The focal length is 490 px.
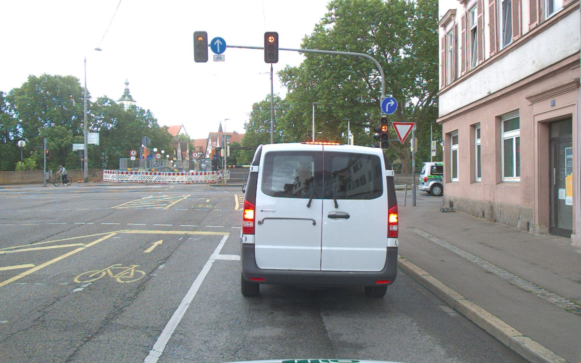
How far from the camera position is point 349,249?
5.42m

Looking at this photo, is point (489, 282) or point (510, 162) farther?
point (510, 162)

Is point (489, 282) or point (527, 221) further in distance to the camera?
point (527, 221)

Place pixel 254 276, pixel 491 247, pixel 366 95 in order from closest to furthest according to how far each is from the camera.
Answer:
pixel 254 276 < pixel 491 247 < pixel 366 95

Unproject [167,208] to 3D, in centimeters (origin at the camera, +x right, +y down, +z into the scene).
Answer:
(-473, 106, 1802)

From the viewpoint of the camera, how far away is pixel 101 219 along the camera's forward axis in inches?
551

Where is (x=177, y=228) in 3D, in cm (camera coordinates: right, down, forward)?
(-306, 124, 1269)

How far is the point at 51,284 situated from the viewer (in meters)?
6.60

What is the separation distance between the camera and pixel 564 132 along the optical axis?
1148cm

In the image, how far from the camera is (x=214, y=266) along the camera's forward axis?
800cm

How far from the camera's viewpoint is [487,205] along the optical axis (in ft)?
48.6

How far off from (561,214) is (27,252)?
36.9 feet

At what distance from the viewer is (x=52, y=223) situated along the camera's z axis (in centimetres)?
1337

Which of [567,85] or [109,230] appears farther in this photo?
[109,230]

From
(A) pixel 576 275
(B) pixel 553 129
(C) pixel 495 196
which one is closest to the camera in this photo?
(A) pixel 576 275

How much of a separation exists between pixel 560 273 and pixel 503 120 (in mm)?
7445

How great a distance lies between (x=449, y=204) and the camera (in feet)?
61.4

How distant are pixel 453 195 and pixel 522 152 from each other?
607 centimetres

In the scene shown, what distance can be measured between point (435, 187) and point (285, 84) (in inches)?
855

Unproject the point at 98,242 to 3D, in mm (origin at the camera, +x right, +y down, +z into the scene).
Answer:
(-4104, 1273, 10173)

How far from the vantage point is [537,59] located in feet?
37.8

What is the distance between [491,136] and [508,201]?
6.91ft

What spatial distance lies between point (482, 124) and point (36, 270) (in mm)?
12767
